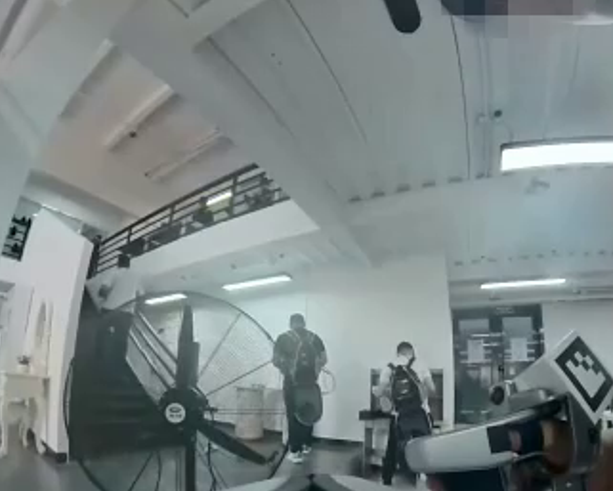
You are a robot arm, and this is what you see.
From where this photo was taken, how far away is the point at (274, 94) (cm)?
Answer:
around 206.7 cm
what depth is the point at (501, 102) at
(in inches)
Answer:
around 75.2 in
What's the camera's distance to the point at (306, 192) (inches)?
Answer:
around 106.0 in
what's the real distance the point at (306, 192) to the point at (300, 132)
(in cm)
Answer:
around 52.6 cm
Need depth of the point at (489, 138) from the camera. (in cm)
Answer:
around 223.7 cm
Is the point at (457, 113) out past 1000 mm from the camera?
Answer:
yes
